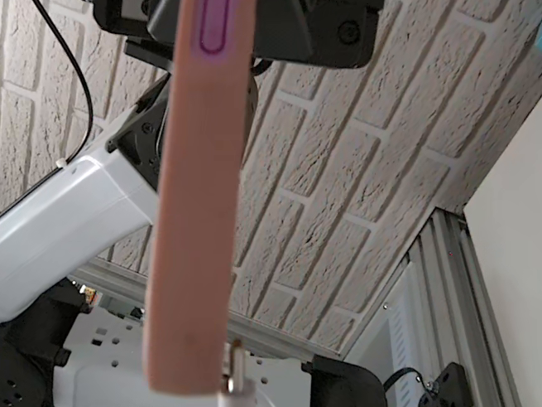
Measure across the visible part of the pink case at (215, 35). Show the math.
Actual size ≈ 1.1 cm
Opposite edges: (178, 32), (253, 40)
Apparent size = √((253 - 178)² + (40 - 32)²) = 75 px
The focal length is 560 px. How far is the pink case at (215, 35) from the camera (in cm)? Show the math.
Distance from the camera = focal length × actual size / apparent size = 560 × 1.1 / 75 = 8.2 cm
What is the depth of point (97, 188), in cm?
33.3
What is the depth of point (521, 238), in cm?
51.0
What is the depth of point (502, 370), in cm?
48.4
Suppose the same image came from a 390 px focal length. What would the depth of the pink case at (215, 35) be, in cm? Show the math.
Distance from the camera = focal length × actual size / apparent size = 390 × 1.1 / 75 = 5.7 cm
